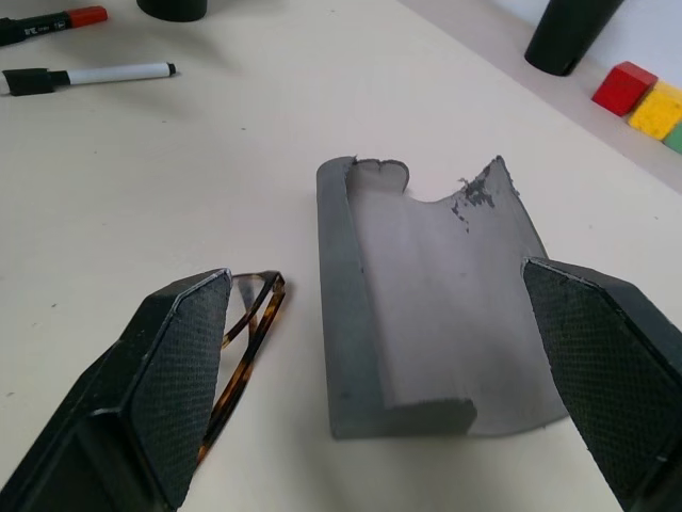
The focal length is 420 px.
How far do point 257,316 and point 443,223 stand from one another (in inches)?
5.28

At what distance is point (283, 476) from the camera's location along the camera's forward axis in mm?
155

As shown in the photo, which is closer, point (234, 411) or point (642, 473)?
point (642, 473)

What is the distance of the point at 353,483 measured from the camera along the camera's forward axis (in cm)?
15.7

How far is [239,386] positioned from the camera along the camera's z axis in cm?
17.3

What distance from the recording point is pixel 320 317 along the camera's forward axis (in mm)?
203

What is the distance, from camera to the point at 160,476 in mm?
64

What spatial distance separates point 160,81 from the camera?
1.041 feet

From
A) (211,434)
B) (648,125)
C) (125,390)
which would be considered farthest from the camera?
(648,125)

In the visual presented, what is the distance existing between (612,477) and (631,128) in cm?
51.6

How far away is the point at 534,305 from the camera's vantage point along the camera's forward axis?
0.10 metres

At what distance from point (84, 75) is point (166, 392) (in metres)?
0.31

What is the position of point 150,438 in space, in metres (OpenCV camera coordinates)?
(-0.027, 0.027, 0.062)

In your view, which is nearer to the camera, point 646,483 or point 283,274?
point 646,483

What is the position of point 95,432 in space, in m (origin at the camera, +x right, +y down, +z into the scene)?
(-0.032, 0.024, 0.056)

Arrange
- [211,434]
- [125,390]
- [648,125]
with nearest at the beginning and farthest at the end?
[125,390], [211,434], [648,125]

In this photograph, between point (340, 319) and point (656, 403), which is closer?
point (656, 403)

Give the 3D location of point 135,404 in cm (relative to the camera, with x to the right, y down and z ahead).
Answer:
(-2.8, 2.1, 5.9)

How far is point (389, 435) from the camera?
172mm

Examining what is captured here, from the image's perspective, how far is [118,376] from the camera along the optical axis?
0.06m

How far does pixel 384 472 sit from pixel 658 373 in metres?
0.12

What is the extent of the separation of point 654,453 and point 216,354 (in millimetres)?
80

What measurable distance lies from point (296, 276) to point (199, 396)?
14.0 centimetres
